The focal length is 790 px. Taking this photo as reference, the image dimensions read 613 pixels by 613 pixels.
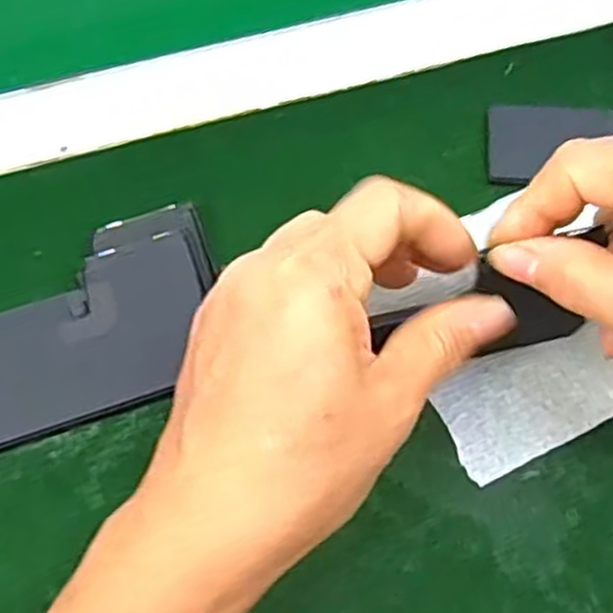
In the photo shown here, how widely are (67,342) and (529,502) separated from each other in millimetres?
179

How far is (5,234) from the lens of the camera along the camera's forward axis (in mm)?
344

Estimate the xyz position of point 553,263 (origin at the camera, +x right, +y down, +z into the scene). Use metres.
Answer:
(0.075, -0.013, 0.231)

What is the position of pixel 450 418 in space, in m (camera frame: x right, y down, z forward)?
(0.054, 0.040, 0.290)

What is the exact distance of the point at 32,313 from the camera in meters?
0.32

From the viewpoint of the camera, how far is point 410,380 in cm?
23.4

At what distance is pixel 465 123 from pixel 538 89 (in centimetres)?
3.9

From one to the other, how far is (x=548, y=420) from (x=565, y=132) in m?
0.13

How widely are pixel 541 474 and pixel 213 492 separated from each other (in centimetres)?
12.8

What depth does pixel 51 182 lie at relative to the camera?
353mm

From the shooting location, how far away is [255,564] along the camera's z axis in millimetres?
211

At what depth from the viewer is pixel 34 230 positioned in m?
0.34

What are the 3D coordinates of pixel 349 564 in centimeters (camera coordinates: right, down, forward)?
(1.6, 8.7, 27.8)

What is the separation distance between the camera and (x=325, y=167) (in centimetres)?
33.9

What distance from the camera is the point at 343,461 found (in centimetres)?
21.7

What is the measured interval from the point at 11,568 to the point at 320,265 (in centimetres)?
15.9

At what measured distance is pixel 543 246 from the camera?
23.4 cm
